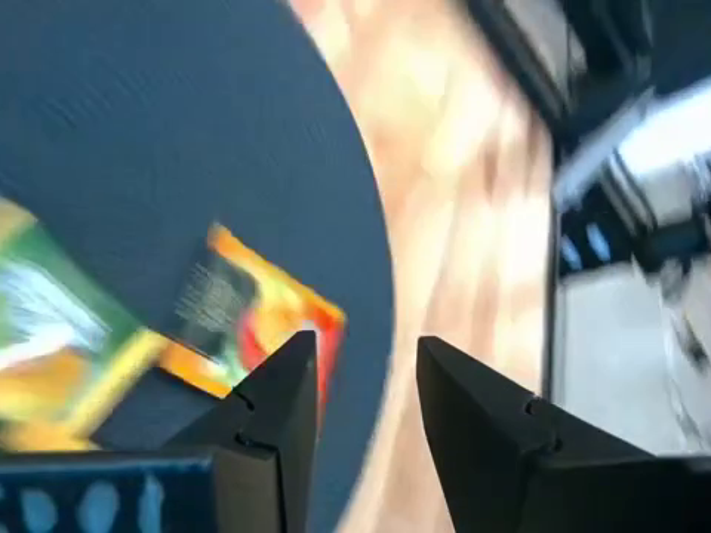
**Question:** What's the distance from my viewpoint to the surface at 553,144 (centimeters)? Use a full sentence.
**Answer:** From the look of it, the surface at 553,144 is 57.9cm from the camera.

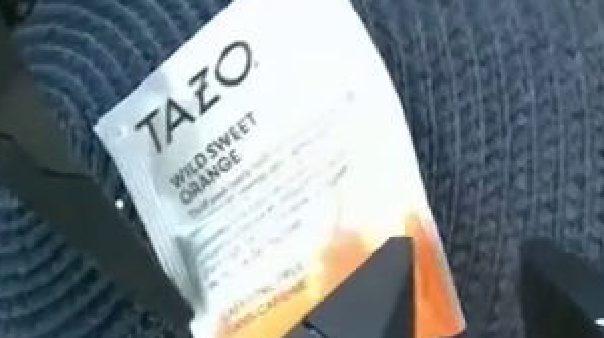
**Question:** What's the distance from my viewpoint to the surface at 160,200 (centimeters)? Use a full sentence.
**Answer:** From the look of it, the surface at 160,200 is 15.4cm from the camera.

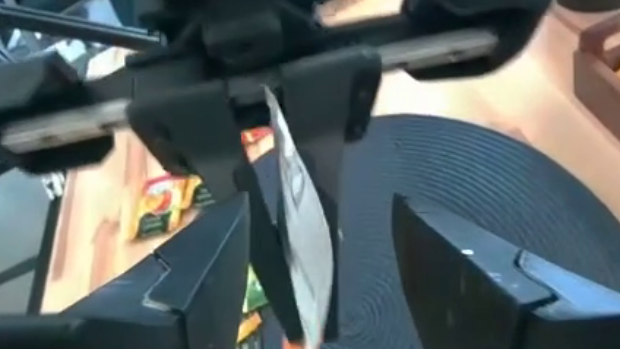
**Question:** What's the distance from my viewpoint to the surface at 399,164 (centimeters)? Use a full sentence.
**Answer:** From the look of it, the surface at 399,164 is 41.4cm from the camera.

